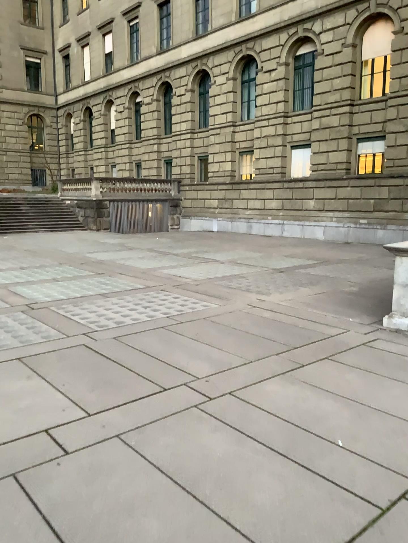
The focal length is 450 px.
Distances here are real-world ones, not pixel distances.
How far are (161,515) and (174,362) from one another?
232cm

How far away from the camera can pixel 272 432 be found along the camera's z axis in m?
3.36

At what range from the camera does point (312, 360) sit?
15.8ft

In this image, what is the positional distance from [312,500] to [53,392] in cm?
241

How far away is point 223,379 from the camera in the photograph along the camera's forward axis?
432cm

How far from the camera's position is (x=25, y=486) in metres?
2.68

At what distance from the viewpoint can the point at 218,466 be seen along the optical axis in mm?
2922

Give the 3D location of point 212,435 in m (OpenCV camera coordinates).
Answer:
(0.07, 1.25, 3.32)

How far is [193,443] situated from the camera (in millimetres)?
3199

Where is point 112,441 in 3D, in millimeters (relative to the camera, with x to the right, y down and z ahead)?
(-645, 1254, 3213)

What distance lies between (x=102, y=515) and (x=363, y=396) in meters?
2.47

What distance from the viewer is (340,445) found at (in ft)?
10.4

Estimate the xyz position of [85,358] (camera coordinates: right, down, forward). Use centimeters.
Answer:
(-126, 99, 480)

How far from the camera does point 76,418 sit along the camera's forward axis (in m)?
3.55

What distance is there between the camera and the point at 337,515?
2475 millimetres
